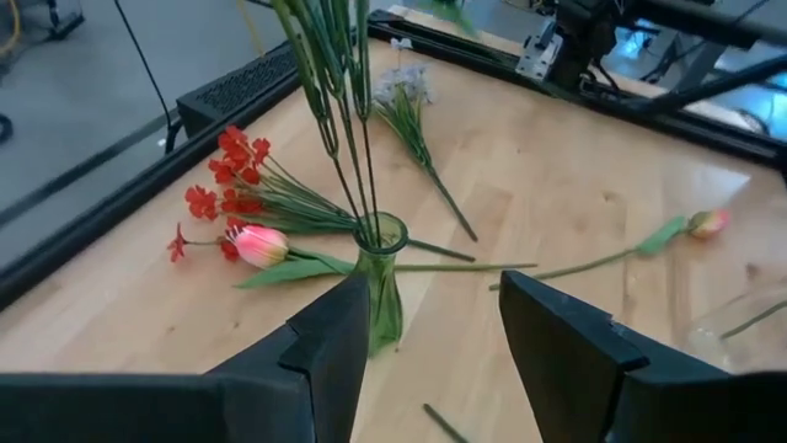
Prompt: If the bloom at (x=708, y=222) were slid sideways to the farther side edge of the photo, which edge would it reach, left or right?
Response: left

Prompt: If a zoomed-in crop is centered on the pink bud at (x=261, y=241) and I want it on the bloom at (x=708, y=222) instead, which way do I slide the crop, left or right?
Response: right

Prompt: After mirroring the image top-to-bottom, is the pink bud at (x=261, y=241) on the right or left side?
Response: left

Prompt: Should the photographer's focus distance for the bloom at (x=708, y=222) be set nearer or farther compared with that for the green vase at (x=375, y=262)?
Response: farther

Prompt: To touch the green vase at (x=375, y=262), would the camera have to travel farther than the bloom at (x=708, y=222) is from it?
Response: no

